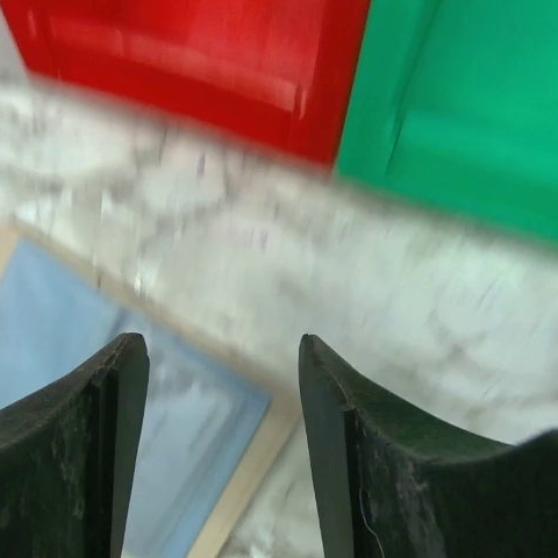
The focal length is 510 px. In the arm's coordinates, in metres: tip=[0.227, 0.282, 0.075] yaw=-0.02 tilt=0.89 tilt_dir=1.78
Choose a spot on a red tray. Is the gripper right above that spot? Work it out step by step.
Red tray: at (241, 64)
Going straight down, the gripper lands at: (264, 326)
Error right in the picture ≈ 0.001 m
Error up in the picture ≈ 0.092 m
Picture right, in the arm's axes = (cos(yaw), sin(yaw)) = (cos(-0.02), sin(-0.02)) = (1.000, -0.020)
Picture up, in the arm's axes = (-sin(yaw), cos(yaw)) = (0.020, 1.000)
Move = error right × picture right + error up × picture up = 0.001 × (1.000, -0.020) + 0.092 × (0.020, 1.000) = (0.003, 0.092) m
Goal = tip + move = (0.227, 0.282) + (0.003, 0.092) = (0.230, 0.374) m
Length of the move = √(0.003² + 0.092²) = 0.092 m
Lined up (within 0.02 m)? 0.092 ≥ 0.02, so no
